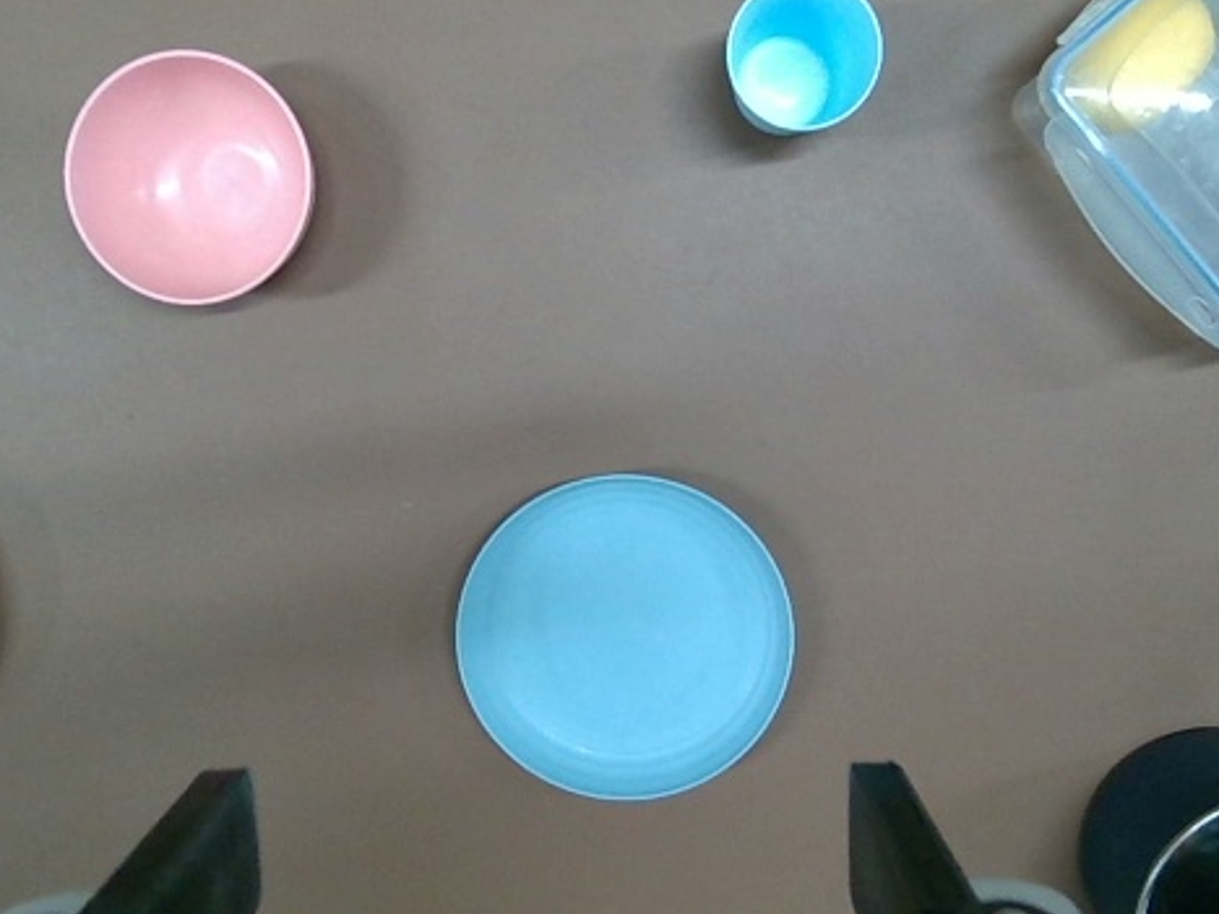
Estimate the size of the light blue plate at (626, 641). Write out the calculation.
Physical size ≈ 20.3 cm
Edge pixels: (457, 636), (793, 636)
Apparent size = 793 - 457 = 336 px
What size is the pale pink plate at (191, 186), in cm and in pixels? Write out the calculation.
Physical size ≈ 13.9 cm
Edge pixels: (188, 50), (188, 303)
Apparent size = 303 - 50 = 253 px
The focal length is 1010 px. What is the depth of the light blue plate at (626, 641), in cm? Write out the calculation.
Depth = focal length · physical size / apparent size = 1010 · 20.3 / 336 = 61.0 cm
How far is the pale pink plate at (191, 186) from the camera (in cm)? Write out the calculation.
Depth = focal length · physical size / apparent size = 1010 · 13.9 / 253 = 55.5 cm
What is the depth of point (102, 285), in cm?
60.8
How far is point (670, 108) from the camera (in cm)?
58.5
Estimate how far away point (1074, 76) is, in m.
0.53
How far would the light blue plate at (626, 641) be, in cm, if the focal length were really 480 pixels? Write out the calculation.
Depth = focal length · physical size / apparent size = 480 · 20.3 / 336 = 29.0 cm
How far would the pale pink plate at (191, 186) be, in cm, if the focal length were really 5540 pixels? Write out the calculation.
Depth = focal length · physical size / apparent size = 5540 · 13.9 / 253 = 304.4 cm
